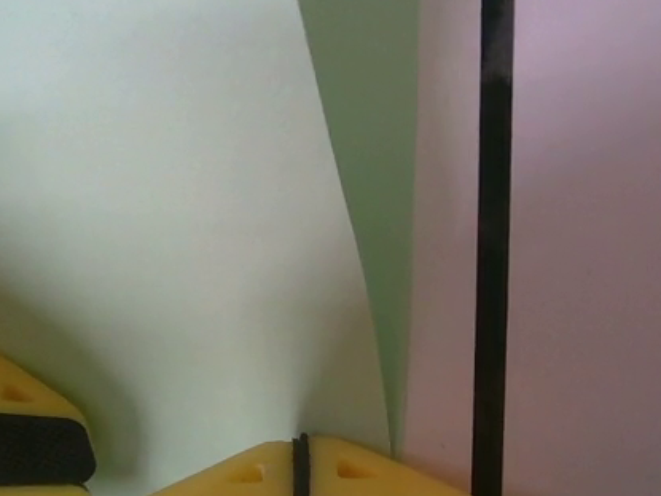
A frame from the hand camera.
Question: I'm trying to tell which is farther from the camera, the spot at column 10, row 228 or the spot at column 451, row 106.
Answer: the spot at column 10, row 228

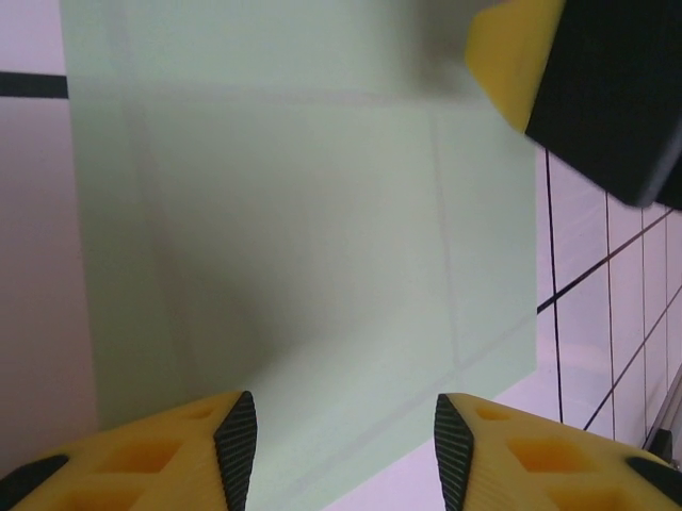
Question: I'm trying to tell which is farther from the camera, the spot at column 651, row 115 or the spot at column 443, row 223.
Answer: the spot at column 443, row 223

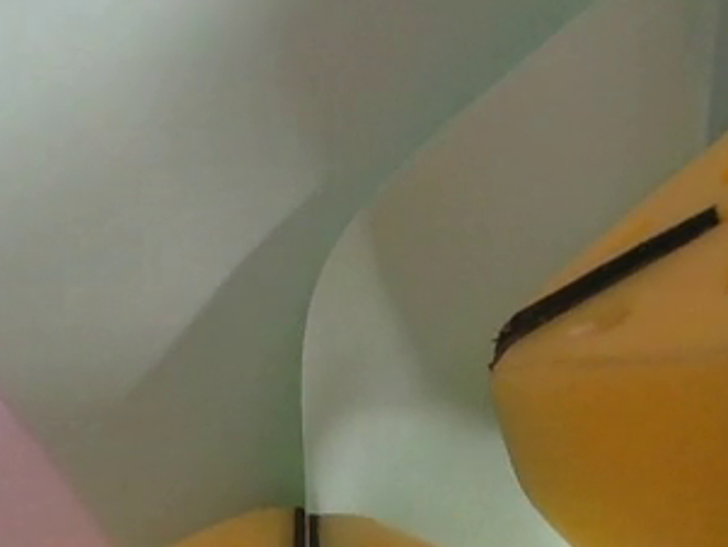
Question: I'm trying to tell which is farther from the camera, the spot at column 605, row 422 or the spot at column 688, row 81.
Answer: the spot at column 688, row 81

